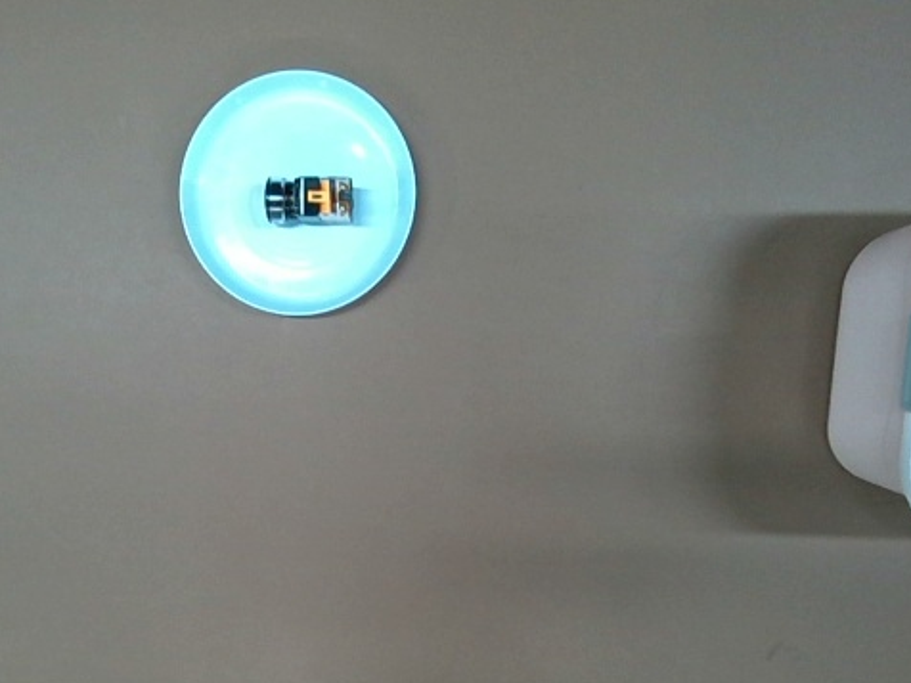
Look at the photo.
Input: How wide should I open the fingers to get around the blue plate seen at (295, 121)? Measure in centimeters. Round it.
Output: 19 centimeters
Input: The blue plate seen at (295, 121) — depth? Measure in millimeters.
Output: 581 millimeters
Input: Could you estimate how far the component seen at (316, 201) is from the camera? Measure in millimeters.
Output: 560 millimeters
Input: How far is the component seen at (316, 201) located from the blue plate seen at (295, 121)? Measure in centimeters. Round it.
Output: 8 centimeters
